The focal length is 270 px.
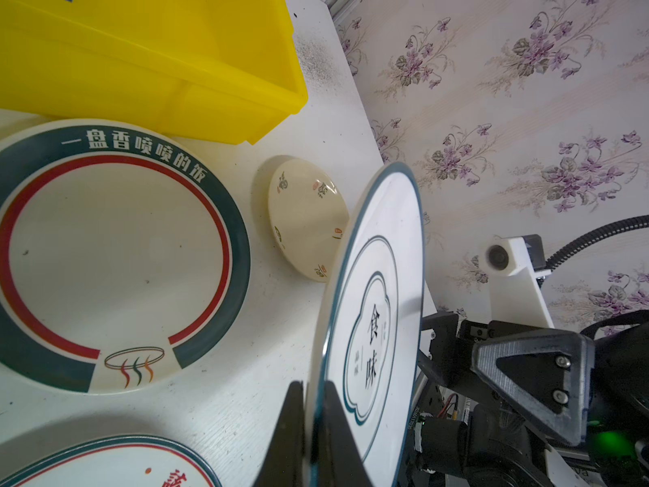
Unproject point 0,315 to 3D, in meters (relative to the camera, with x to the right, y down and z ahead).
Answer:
(-0.171, 0.035, 0.136)

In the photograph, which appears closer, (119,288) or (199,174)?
(119,288)

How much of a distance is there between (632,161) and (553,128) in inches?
4.72

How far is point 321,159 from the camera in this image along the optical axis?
1.372 ft

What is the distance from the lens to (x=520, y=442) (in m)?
0.32

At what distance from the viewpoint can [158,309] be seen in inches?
7.80

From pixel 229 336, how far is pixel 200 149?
0.17 metres

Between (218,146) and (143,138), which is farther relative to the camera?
(218,146)

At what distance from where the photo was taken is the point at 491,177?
0.57 meters

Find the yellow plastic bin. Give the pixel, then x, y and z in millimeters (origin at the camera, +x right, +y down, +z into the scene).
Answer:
[97, 63], at (-126, -93, 144)

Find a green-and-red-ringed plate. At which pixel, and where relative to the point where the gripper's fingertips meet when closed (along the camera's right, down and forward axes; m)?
(89, 253), offset (-0.153, -0.044, 0.081)

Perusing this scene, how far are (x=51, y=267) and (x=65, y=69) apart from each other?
0.353 feet

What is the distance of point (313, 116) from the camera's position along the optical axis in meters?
0.43

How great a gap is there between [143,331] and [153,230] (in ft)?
0.23

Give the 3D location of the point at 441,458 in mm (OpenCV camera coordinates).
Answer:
(154, 266, 371)

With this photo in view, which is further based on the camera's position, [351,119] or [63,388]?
[351,119]

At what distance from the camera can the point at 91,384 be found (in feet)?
0.50

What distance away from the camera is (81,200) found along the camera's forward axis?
17.8 centimetres

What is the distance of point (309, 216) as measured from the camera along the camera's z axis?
358 mm
